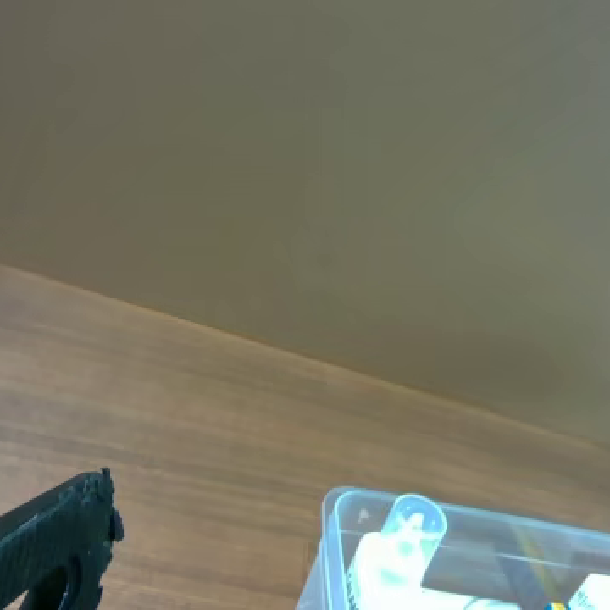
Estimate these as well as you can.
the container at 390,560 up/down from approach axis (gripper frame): down by 17 centimetres
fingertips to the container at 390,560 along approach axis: 12 centimetres
